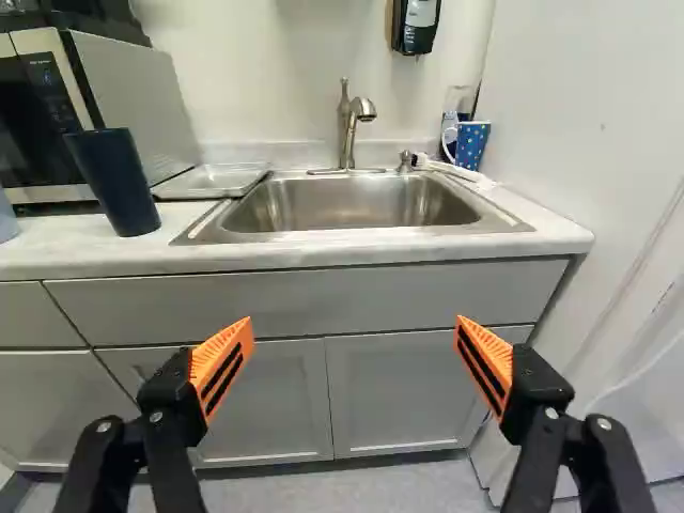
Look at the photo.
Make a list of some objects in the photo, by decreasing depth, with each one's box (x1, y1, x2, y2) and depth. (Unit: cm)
white dish brush: [411, 153, 496, 187], 84.6 cm
clear plastic bottle: [440, 86, 473, 164], 83.7 cm
stainless steel sink: [172, 172, 529, 245], 82.6 cm
blue polka dot cup: [442, 121, 492, 171], 76.1 cm
clear plastic tray: [152, 162, 269, 200], 75.3 cm
black soap dispenser: [391, 0, 441, 56], 66.9 cm
gray cabinet: [325, 326, 532, 457], 62.2 cm
gray cabinet: [97, 340, 332, 467], 61.6 cm
metal faucet: [338, 77, 377, 170], 58.1 cm
gray cabinet: [45, 258, 568, 346], 46.1 cm
dark blue cup: [64, 128, 161, 237], 38.5 cm

